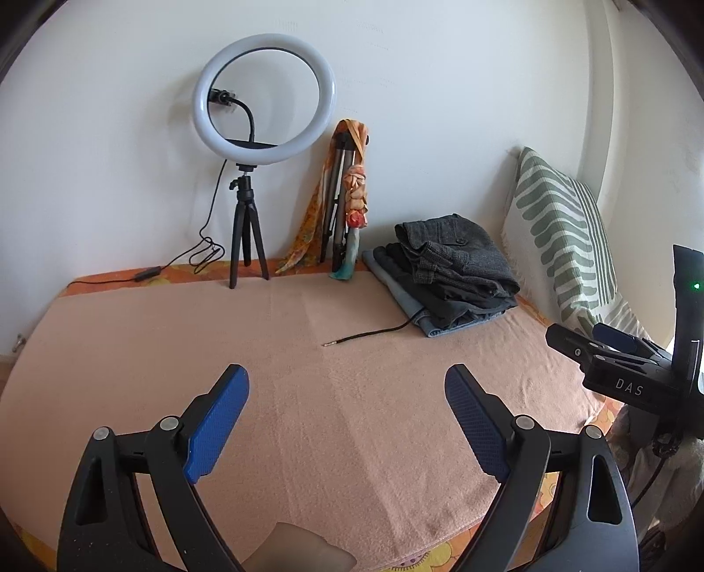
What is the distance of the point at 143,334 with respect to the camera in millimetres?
343

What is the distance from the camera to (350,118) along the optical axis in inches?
19.53

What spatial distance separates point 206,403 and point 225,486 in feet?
0.68

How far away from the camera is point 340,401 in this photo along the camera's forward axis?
315mm

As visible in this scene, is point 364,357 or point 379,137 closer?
point 364,357

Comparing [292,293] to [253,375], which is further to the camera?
[292,293]

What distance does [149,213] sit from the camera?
1.502ft

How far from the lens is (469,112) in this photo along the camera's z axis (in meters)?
0.55

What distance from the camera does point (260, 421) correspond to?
272mm

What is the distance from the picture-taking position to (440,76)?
0.48 metres

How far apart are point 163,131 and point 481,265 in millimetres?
677

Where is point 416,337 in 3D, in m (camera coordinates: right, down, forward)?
(0.116, 0.076, 0.441)

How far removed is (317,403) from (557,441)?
285 mm

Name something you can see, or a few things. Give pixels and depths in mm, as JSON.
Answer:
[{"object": "peach blanket", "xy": [308, 396], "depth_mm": 314}]

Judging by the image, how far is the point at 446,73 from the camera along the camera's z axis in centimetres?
47.3

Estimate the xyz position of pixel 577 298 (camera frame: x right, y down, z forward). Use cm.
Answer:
(60.4, 1.8, 51.7)

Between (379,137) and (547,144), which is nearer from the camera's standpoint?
(379,137)

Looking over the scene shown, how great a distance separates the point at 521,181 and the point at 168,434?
89.6 centimetres
